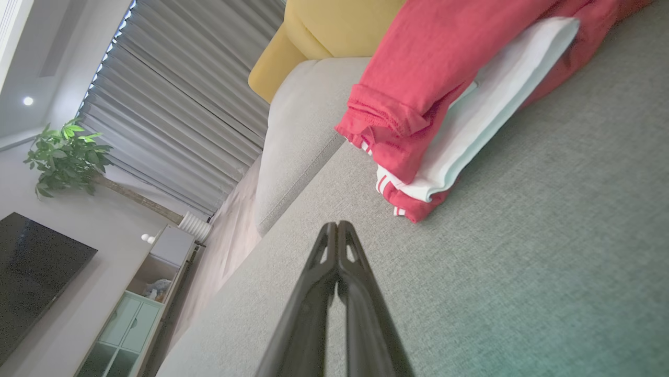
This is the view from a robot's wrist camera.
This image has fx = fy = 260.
Q: What's the distance between the cabinet at x=136, y=319 and pixel x=481, y=328? I need it in metres.
A: 2.514
Q: I want to know how far pixel x=46, y=119 is from the camera. I need it in metres.
A: 2.958
Q: Estimate depth: the cabinet at x=136, y=319. I need it in metres.
A: 1.911
Q: Calculate the distance from pixel x=185, y=46 to pixel x=573, y=47. I need it in metres.
A: 3.809
Q: Is pixel x=185, y=46 nearer the camera than pixel x=64, y=361 is? Return a boolean.
A: false
Q: Camera-wise, pixel x=481, y=328 or pixel x=440, y=136, which is closer?
A: pixel x=481, y=328
Q: farther from camera: pixel x=573, y=47 than pixel x=382, y=175? Return a boolean.
A: false
Q: Any idea how far pixel x=382, y=175 is from pixel x=440, y=136? I need it in metres.
A: 0.058
